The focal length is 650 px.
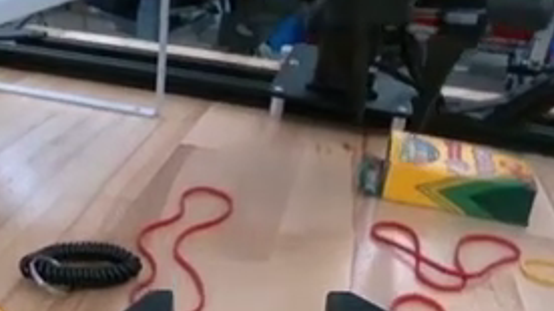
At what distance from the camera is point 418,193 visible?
0.460 m

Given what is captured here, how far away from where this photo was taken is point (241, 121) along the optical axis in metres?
0.572

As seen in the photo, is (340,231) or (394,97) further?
(394,97)

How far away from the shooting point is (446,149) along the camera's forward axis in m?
0.495

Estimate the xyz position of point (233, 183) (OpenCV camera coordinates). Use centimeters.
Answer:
(-3.1, 2.0, 45.5)

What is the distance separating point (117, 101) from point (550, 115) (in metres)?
0.398

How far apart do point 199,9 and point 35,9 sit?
253.4 centimetres

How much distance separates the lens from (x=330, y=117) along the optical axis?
0.607 m

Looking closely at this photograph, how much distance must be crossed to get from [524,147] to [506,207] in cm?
15.9

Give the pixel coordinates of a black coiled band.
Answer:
(83, 269)

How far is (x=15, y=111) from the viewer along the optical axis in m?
0.529

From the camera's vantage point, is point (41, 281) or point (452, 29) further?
point (452, 29)

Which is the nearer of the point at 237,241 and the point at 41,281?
the point at 41,281

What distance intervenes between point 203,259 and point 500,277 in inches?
6.72

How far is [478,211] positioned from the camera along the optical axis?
0.456m

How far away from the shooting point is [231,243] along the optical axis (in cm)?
37.7

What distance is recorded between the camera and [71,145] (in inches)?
18.79

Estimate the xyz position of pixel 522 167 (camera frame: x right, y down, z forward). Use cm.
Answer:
(17.0, 1.0, 48.1)
